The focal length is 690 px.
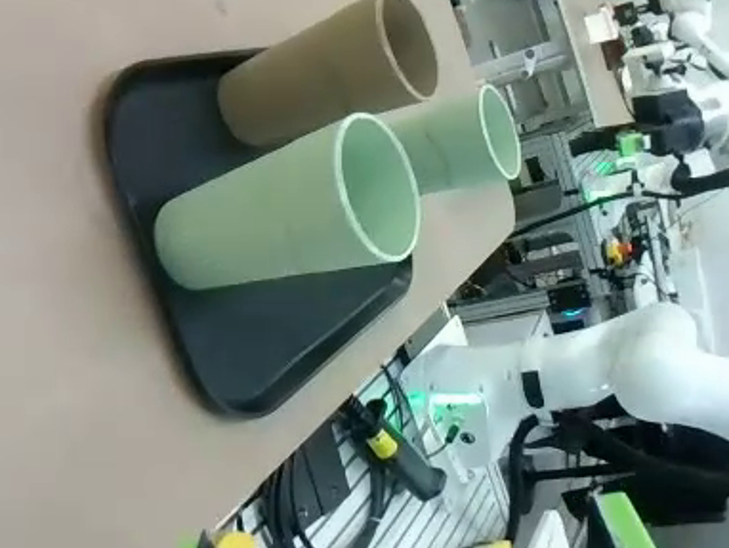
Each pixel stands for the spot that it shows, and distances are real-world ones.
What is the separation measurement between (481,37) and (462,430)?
3296mm

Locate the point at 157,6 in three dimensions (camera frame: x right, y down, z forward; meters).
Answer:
(-0.159, -0.201, 0.483)

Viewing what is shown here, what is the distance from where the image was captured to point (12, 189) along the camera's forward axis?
0.357 meters

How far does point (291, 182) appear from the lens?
372mm

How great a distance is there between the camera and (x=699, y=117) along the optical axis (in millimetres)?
834

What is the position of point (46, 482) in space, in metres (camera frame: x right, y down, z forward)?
(-0.174, 0.113, 0.339)

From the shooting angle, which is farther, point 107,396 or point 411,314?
point 411,314

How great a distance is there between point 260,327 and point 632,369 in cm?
53.8

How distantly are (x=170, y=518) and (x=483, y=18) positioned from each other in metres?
3.810

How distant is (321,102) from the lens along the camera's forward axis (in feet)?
1.555

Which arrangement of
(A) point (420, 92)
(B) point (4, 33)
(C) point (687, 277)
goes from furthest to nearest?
(C) point (687, 277) > (A) point (420, 92) > (B) point (4, 33)

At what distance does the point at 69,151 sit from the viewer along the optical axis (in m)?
0.397

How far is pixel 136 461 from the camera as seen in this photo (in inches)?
15.60

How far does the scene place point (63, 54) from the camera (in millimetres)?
402

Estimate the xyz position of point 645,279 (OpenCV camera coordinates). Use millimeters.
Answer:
(1045, 23, 2427)

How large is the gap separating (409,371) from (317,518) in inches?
11.59

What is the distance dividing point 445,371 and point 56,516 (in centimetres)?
72.3

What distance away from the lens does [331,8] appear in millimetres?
709

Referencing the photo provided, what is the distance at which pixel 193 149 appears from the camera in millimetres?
493

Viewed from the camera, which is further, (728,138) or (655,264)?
(655,264)

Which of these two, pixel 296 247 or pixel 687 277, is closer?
pixel 296 247

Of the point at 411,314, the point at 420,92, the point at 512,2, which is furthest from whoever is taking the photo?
the point at 512,2

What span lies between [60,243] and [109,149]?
7.3 centimetres
